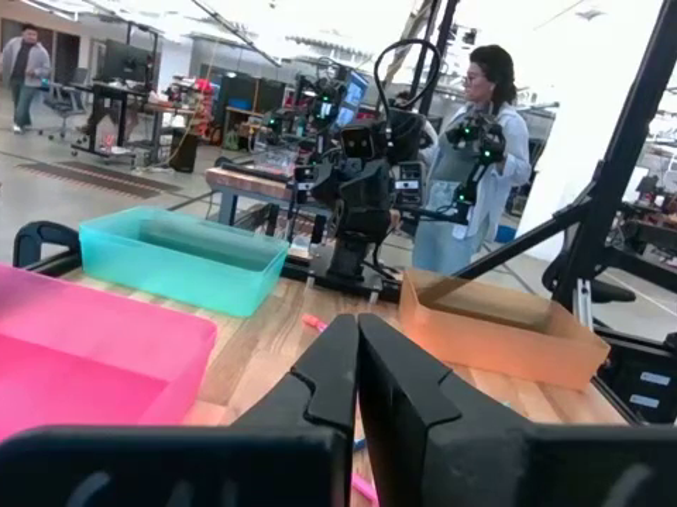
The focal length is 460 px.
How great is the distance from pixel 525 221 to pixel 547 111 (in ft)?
3.65

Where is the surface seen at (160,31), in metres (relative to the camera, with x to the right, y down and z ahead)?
(-1.848, -2.298, 4.655)

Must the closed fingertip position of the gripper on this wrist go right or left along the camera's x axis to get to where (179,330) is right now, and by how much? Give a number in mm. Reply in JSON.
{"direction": "left", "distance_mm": 151}

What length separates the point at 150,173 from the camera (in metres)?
5.23

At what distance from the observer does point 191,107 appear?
15.867 feet

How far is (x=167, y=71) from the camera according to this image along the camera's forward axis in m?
4.80

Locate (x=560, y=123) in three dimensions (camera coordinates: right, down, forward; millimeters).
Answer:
(2165, -1273, 4530)

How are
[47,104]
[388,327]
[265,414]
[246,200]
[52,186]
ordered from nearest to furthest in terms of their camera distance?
[265,414]
[388,327]
[246,200]
[52,186]
[47,104]

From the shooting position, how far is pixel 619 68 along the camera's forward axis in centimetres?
423.7

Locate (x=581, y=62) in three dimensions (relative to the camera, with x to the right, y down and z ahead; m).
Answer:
(2.291, -1.802, 4.377)

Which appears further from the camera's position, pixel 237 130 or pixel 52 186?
pixel 237 130

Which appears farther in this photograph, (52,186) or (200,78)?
(200,78)

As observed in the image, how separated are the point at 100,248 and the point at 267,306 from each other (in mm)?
230

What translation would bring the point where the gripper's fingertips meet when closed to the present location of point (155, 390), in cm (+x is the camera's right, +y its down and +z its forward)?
(-16.9, 10.3, 29.0)

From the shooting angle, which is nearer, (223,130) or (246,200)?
(246,200)

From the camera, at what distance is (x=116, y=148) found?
5172 millimetres

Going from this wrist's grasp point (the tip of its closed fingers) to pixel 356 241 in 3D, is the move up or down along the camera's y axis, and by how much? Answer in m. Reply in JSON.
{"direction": "up", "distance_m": 0.040}

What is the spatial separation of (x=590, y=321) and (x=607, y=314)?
10.740ft

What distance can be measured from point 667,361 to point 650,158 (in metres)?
4.65

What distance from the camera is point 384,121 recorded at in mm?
628

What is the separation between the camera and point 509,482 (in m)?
0.04

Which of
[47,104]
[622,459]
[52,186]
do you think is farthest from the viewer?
[47,104]

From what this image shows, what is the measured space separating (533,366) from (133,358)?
0.48 m

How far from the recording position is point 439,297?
75.3cm

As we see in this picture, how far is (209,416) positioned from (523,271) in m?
4.44

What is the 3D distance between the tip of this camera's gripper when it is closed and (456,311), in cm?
67.6

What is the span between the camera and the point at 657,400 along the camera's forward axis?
0.77 meters
